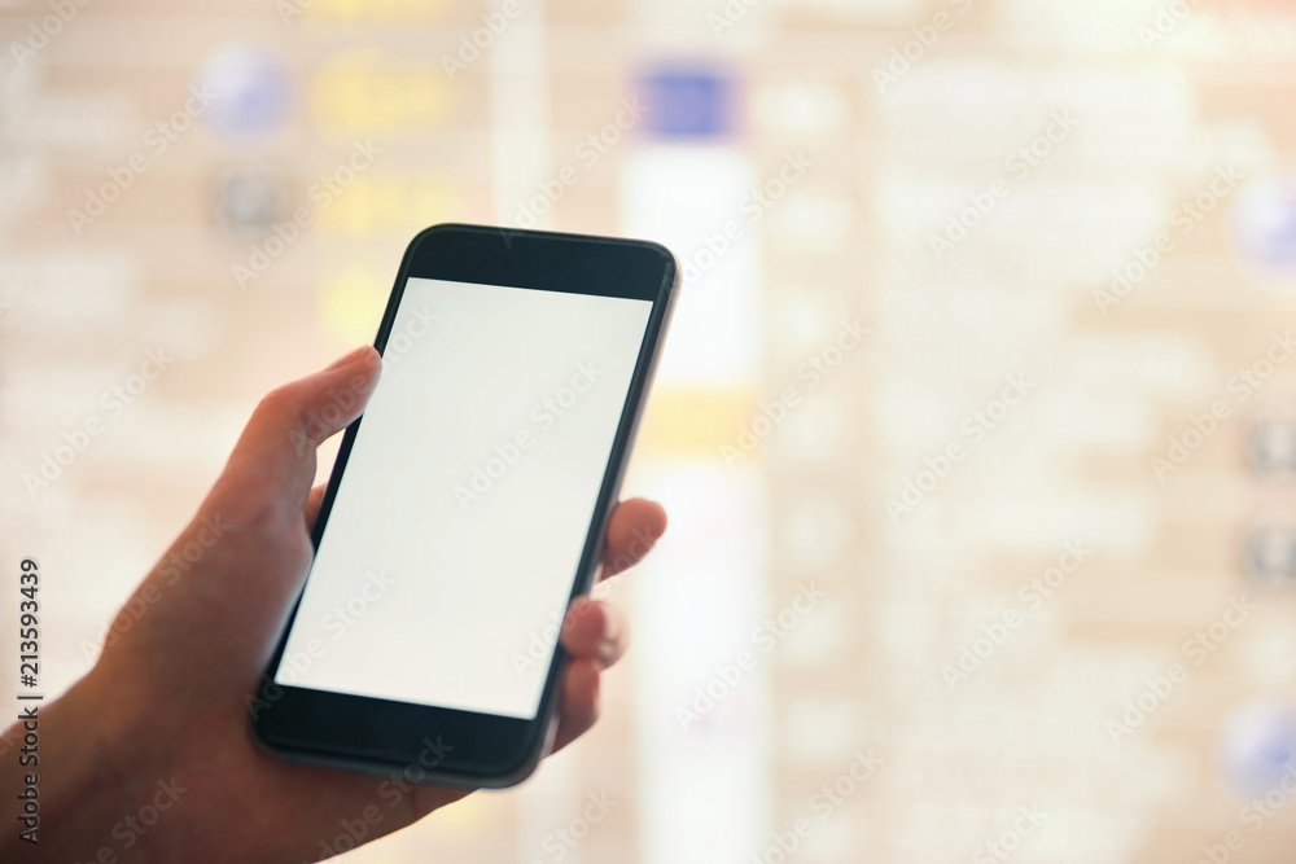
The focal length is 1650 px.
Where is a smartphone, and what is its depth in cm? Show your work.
Pixel: (469, 504)
Opposite edges: (368, 768), (570, 236)
Size in pixels = √((570 − 368)² + (768 − 236)²) = 569 px
True size ≈ 13.6 cm
Distance = focal length × true size / size in pixels = 1650 × 13.6 / 569 = 39.4 cm
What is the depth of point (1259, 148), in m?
0.587
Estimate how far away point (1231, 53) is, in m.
0.585
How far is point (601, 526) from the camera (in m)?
0.384
